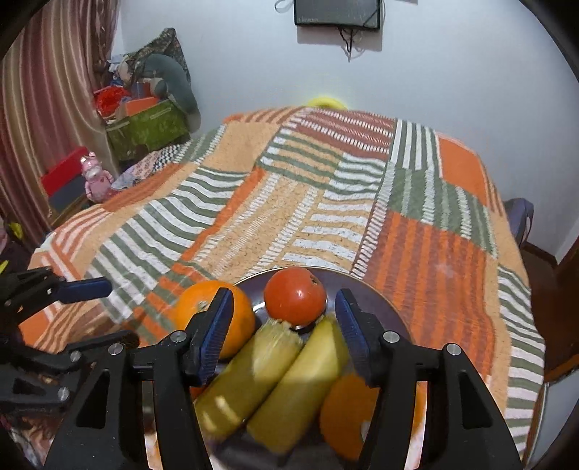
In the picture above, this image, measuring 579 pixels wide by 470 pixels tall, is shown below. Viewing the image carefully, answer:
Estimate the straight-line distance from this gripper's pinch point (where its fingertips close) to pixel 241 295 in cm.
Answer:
4.7

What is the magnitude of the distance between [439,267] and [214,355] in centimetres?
24.9

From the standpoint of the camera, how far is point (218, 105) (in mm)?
1209

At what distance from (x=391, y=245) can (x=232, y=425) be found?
9.46 inches

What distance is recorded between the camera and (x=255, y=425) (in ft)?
0.356

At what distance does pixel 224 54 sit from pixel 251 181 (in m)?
1.197

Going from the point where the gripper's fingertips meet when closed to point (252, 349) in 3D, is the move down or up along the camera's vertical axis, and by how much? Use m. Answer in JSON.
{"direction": "down", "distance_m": 0.041}

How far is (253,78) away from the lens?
101.2 centimetres

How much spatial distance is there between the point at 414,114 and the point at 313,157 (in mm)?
909

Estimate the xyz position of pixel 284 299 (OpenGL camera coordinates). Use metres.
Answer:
(0.002, -0.044, -0.161)

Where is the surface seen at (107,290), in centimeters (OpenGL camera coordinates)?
(-14.9, -4.3, -14.4)

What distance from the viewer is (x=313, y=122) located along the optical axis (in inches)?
15.21

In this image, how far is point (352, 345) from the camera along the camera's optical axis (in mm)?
82

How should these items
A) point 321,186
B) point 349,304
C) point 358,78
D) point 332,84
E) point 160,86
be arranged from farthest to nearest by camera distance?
point 160,86, point 332,84, point 358,78, point 321,186, point 349,304

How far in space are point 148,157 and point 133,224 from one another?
76.8 cm

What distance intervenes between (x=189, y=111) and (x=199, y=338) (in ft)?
5.166

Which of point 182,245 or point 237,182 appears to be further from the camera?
point 237,182

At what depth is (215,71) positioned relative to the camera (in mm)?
1031

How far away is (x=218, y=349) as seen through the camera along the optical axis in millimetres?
83

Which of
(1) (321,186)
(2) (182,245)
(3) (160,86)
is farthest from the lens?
(3) (160,86)

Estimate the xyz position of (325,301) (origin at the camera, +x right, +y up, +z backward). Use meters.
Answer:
(0.033, -0.048, -0.167)

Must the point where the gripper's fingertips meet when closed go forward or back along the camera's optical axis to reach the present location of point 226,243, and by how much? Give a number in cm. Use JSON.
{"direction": "forward", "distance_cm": 12.2}

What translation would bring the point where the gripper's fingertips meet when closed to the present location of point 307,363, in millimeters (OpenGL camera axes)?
(16, -49, -7)

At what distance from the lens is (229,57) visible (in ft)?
3.089

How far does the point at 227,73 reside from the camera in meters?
1.027

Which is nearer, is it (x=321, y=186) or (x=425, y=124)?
(x=321, y=186)

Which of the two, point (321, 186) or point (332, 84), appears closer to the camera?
point (321, 186)
